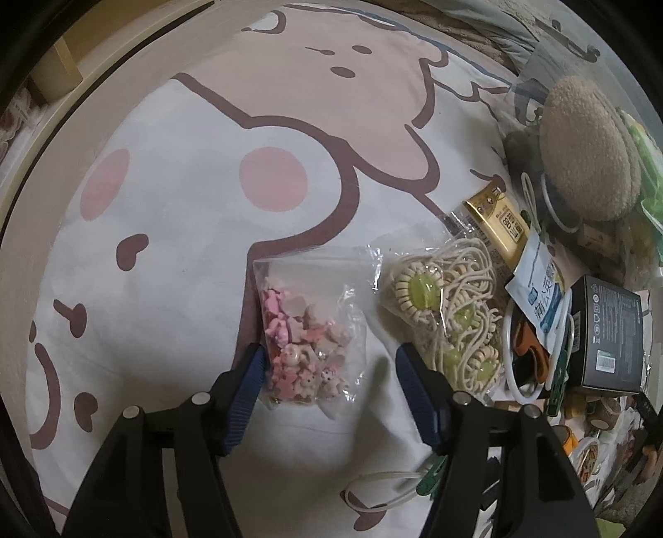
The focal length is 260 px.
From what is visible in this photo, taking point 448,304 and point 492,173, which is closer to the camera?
point 448,304

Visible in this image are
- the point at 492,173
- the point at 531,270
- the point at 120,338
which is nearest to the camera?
the point at 120,338

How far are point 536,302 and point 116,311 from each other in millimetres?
233

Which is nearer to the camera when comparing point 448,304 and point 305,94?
point 448,304

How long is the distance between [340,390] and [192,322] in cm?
7.6

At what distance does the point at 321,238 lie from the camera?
5.07 inches

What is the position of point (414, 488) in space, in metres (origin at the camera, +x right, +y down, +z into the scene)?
(0.049, 0.117, 0.105)

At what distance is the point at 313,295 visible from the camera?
11.9cm

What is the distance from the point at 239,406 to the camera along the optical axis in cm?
7.4

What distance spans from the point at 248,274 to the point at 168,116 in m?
0.121

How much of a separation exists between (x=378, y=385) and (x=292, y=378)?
43 millimetres

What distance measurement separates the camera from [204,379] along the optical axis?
9.9 cm

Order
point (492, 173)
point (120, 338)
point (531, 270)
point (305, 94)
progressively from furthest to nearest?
point (492, 173) > point (305, 94) > point (531, 270) > point (120, 338)

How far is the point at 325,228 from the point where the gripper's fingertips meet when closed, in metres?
0.064

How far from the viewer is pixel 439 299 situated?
115 millimetres

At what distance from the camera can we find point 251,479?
0.302ft

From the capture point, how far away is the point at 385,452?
11.0 cm

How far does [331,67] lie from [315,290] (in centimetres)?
21.0

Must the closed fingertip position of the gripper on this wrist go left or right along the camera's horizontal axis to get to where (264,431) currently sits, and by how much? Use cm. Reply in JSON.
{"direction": "left", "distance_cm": 3.0}

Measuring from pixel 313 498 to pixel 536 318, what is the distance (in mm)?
162

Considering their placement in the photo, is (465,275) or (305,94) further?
(305,94)

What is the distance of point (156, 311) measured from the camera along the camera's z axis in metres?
0.100

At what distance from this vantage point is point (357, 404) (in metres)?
0.113

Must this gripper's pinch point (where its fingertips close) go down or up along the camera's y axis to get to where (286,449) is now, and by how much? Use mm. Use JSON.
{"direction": "down", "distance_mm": 43}

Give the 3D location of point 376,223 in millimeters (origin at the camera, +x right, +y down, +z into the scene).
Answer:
(27, -35, 140)

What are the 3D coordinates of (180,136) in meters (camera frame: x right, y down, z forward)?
(-0.091, -0.090, 0.115)

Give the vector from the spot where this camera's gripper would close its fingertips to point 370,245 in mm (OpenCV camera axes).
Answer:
(22, -56, 4)
